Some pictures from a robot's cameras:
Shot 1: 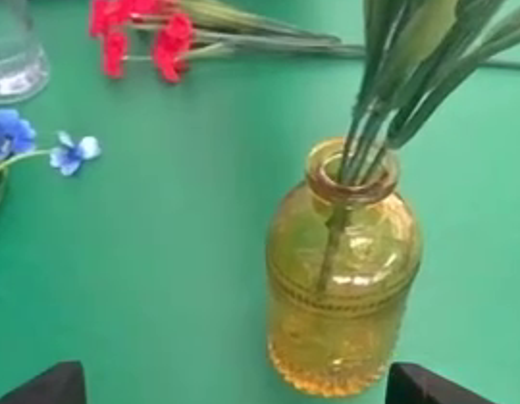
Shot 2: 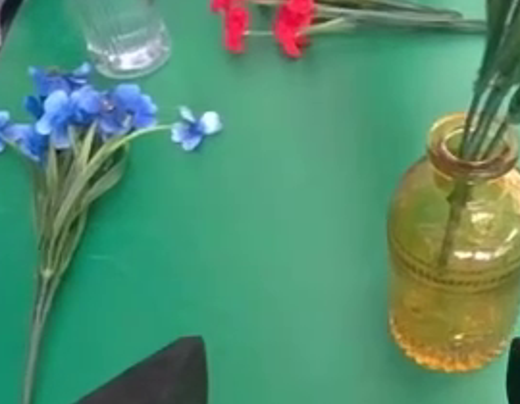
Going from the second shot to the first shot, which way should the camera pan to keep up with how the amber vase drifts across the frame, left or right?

left

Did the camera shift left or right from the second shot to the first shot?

right

